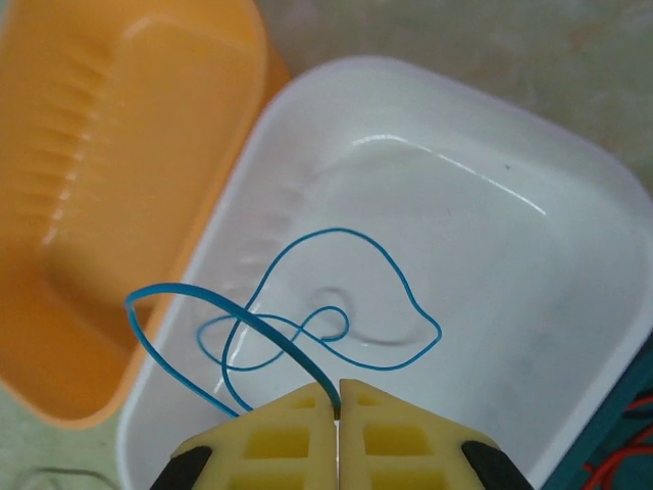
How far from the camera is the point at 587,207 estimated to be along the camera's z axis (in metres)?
0.153

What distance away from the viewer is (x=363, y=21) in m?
0.219

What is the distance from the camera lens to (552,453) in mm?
138

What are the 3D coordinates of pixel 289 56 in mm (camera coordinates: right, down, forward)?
(-24, -111, 233)

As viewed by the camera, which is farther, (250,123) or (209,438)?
(250,123)

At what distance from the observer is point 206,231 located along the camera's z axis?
17.8 centimetres

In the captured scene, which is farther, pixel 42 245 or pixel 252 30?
pixel 42 245

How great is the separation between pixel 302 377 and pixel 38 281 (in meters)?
0.204

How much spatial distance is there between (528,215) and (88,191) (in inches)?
10.98

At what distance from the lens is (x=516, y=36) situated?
19.6cm

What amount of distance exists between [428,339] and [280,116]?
13.4 cm

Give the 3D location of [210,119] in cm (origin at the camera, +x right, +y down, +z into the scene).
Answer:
(-7.4, -7.8, 24.6)

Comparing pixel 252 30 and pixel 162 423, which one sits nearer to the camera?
pixel 252 30

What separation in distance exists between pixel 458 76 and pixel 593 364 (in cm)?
14.8

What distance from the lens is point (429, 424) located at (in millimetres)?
70

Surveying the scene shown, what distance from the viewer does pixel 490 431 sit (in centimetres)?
18.4

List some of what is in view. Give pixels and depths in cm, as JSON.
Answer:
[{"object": "white tray", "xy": [490, 254], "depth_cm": 19.9}]

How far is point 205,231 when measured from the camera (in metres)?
0.178
